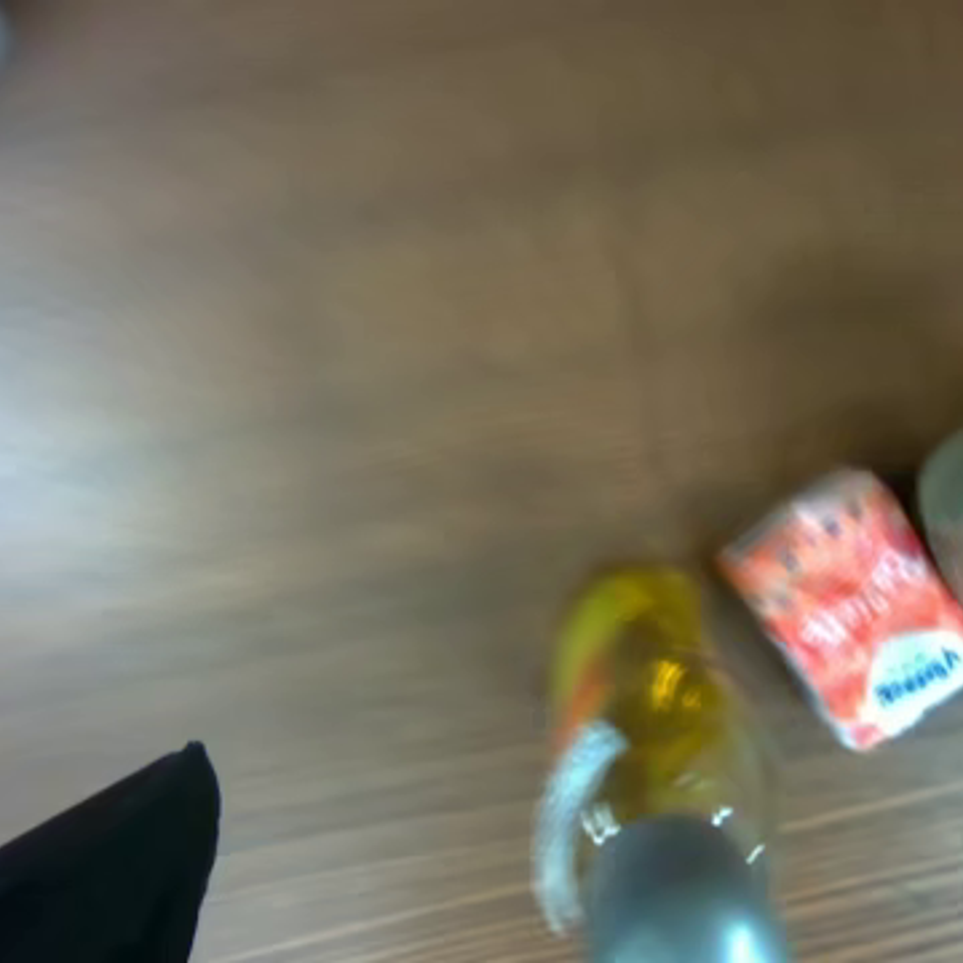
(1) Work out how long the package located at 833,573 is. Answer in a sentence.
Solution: The estimate for the length of the package located at 833,573 is 7.8cm.
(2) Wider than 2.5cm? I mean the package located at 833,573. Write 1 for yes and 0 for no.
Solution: 1
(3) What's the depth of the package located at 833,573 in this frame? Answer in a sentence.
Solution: In this image, the depth of the package located at 833,573 is roughly 26.0cm.
